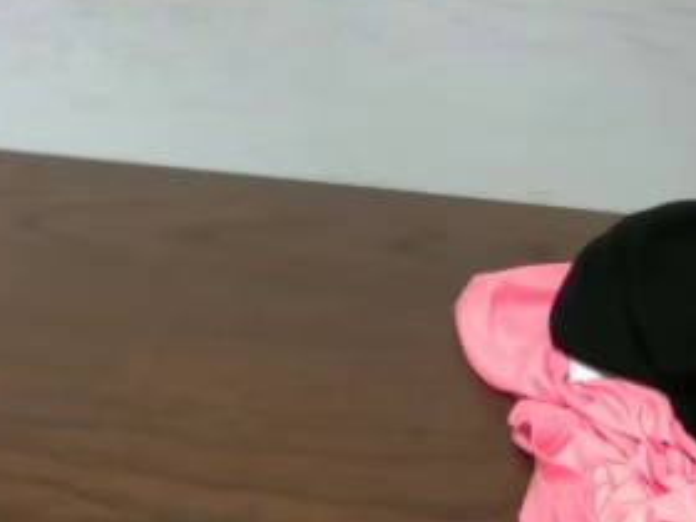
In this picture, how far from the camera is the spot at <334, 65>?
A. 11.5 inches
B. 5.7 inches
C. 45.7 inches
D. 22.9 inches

D

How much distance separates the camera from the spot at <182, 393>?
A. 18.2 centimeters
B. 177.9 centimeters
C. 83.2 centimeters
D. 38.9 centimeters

D

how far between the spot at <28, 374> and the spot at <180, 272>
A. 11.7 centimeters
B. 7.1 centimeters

A

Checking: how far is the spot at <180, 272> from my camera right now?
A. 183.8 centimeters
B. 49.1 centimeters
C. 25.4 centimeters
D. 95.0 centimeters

B

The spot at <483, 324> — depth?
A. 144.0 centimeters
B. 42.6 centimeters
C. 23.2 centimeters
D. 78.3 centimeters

B

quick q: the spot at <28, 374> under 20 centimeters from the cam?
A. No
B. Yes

A

